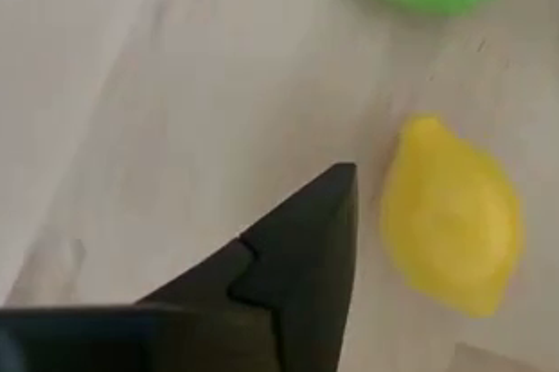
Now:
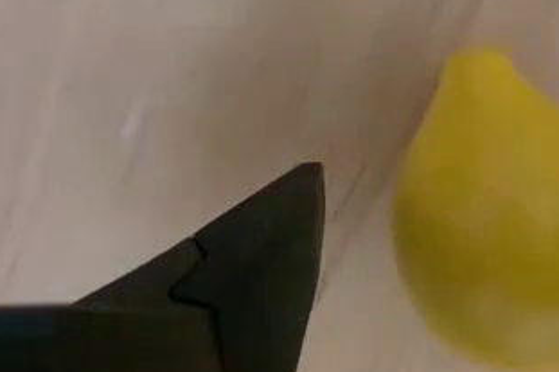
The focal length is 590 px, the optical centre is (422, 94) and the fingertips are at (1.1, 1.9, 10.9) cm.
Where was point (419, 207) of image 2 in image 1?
[396, 214]
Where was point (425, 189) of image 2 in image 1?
[398, 203]
